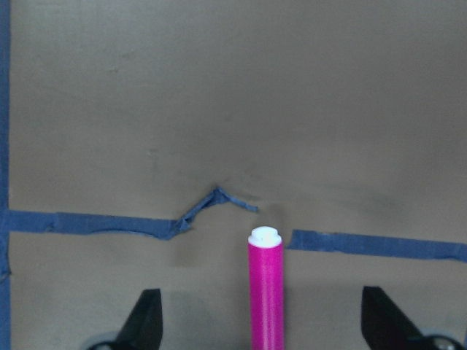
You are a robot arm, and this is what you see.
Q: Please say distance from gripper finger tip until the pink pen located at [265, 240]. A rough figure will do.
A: 3 centimeters in a straight line.
